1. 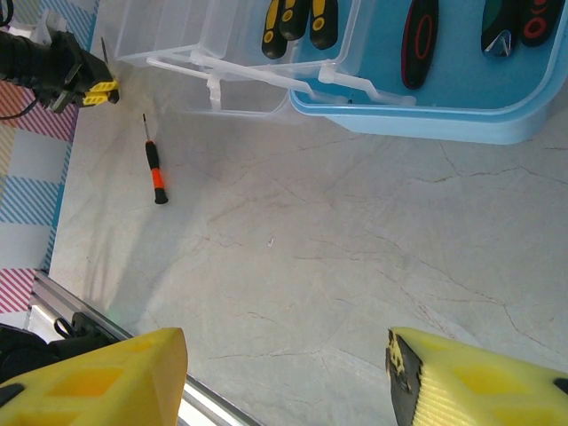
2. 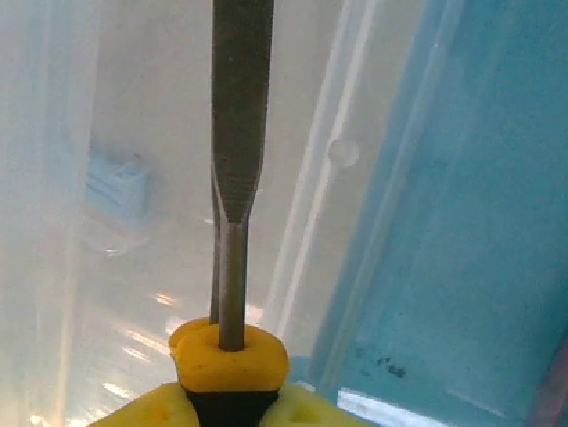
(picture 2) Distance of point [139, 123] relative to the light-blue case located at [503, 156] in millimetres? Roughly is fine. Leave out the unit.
115
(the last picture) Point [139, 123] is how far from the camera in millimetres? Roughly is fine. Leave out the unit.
186
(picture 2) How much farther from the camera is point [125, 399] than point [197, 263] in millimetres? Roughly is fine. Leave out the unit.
36
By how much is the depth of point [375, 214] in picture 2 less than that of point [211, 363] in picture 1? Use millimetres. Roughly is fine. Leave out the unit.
192
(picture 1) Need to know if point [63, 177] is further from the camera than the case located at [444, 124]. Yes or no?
yes
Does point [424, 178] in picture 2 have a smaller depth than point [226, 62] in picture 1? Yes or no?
yes
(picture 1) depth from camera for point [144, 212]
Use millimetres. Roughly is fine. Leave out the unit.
470
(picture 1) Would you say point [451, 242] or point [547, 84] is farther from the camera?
point [451, 242]
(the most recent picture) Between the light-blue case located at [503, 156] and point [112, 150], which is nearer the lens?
light-blue case located at [503, 156]
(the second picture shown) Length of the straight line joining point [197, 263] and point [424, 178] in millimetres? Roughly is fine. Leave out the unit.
84
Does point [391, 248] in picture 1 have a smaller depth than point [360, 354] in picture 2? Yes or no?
no
